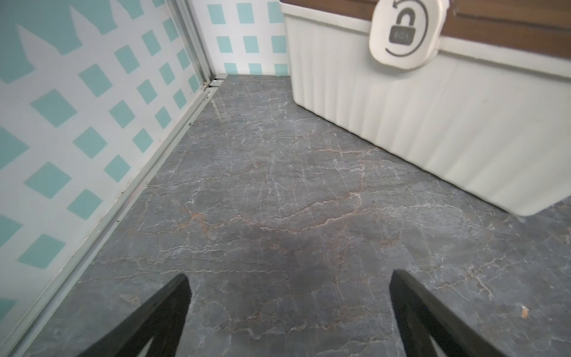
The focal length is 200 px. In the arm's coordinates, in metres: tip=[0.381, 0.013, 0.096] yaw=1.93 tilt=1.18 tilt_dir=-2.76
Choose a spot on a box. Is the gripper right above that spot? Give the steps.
Box: pixel (402, 108)
Going straight down, the gripper lands at: (294, 315)
Offset right in the image ≈ 0.112 m
Offset up in the image ≈ 0.150 m
Image right, in the arm's axes = (cos(yaw), sin(yaw)) = (cos(1.93), sin(1.93)) = (-0.352, 0.936)
Image up, in the arm's axes = (-sin(yaw), cos(yaw)) = (-0.936, -0.352)
Move = offset right × image right + offset up × image up = 0.112 × (-0.352, 0.936) + 0.150 × (-0.936, -0.352) = (-0.180, 0.052) m
Goal = tip + move = (0.381, 0.013) + (-0.180, 0.052) = (0.201, 0.065) m
Distance to move = √((-0.180)² + 0.052²) = 0.187 m
Lined up (within 0.02 m)? 0.187 ≥ 0.02, so no
